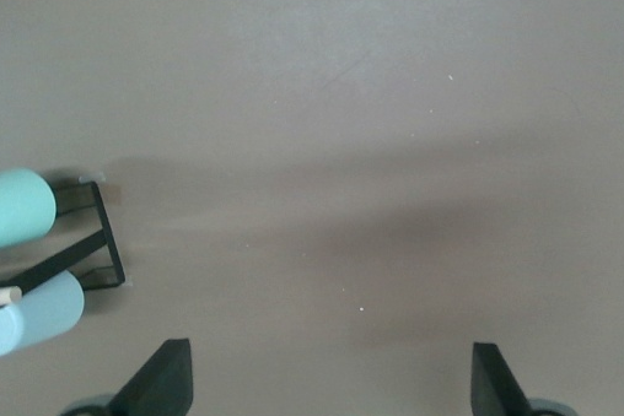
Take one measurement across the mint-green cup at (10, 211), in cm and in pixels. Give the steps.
Real size ≈ 7.1 cm
Opposite edges: (2, 172), (17, 245)
Size in the image = √((17 - 2)² + (245 - 172)²) = 75 px
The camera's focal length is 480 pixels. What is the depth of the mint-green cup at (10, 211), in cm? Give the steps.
Distance from the camera = focal length · real size / size in the image = 480 · 7.1 / 75 = 45.4 cm
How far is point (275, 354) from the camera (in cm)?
60.7
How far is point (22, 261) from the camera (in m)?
0.577
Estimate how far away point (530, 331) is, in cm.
60.1
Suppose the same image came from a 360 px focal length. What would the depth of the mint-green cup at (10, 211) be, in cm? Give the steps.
Distance from the camera = focal length · real size / size in the image = 360 · 7.1 / 75 = 34.1 cm
